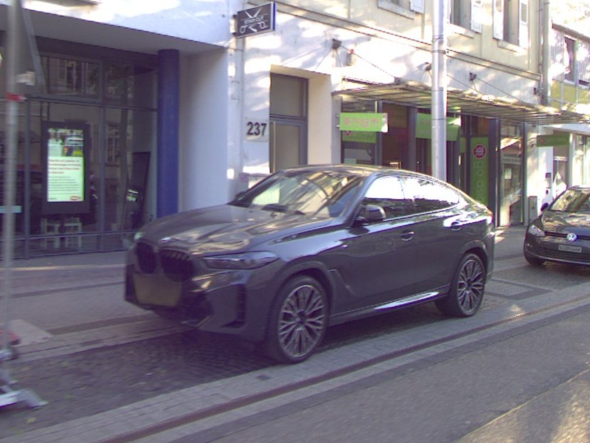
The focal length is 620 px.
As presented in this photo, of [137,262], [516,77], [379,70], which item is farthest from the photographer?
[516,77]

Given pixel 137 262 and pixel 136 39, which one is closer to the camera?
pixel 137 262

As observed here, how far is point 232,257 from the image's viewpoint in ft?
17.1

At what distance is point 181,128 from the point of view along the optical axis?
11878 millimetres

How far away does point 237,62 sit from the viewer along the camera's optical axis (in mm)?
10980

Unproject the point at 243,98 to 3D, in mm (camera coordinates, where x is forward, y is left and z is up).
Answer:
(11127, 939, 2146)

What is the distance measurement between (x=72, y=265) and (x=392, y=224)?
517cm

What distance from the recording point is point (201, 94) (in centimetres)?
1142

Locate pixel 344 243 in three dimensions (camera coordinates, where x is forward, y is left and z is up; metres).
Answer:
(5.76, -0.43, -0.19)

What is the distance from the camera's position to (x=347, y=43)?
43.4 ft

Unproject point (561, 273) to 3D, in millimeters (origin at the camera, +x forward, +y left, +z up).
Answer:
(10929, -4309, -791)

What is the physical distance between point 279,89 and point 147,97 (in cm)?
296

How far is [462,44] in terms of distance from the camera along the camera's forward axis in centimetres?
1695

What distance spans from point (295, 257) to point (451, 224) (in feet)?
8.43

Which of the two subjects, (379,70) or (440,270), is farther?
(379,70)

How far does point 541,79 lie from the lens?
2039 centimetres

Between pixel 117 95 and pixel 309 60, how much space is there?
166 inches

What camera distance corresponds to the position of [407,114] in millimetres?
18220

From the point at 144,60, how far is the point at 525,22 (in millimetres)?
13194

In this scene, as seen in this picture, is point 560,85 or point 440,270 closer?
point 440,270

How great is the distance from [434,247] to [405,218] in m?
0.58

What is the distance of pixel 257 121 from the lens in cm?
1128

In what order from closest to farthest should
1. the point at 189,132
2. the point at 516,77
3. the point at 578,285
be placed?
1. the point at 578,285
2. the point at 189,132
3. the point at 516,77
